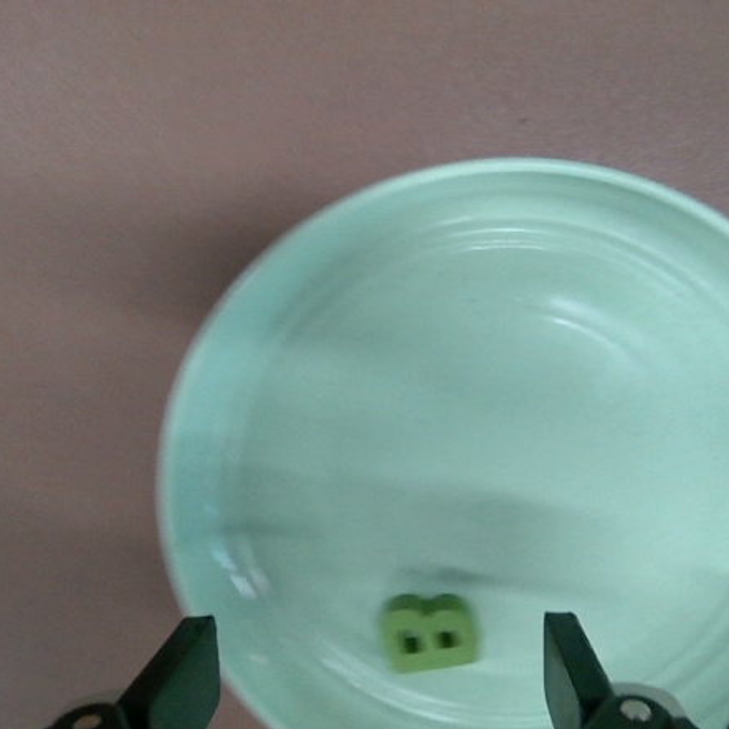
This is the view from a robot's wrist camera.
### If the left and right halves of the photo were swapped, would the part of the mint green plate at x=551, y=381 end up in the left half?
yes

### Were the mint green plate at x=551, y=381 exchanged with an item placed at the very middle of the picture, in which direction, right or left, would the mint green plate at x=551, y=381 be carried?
left

